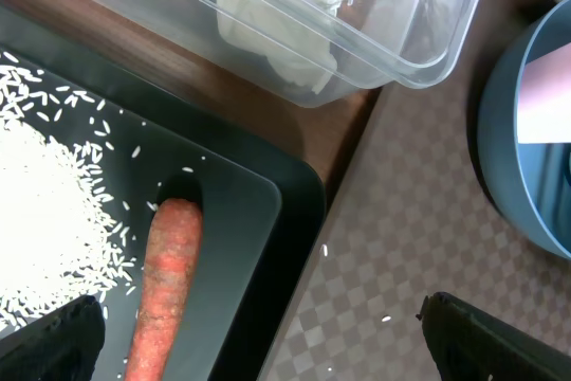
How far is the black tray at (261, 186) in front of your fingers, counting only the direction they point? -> 12.3 centimetres
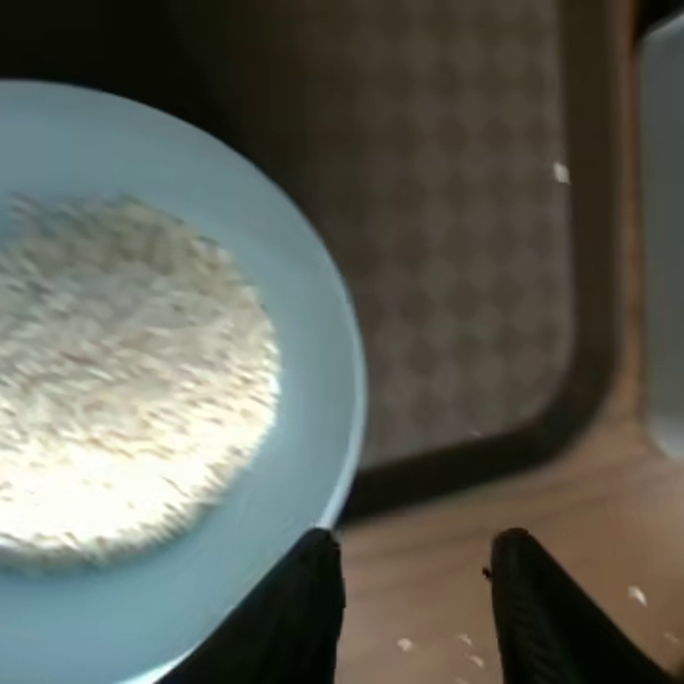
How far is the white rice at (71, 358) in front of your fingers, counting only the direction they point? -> 6.8 centimetres
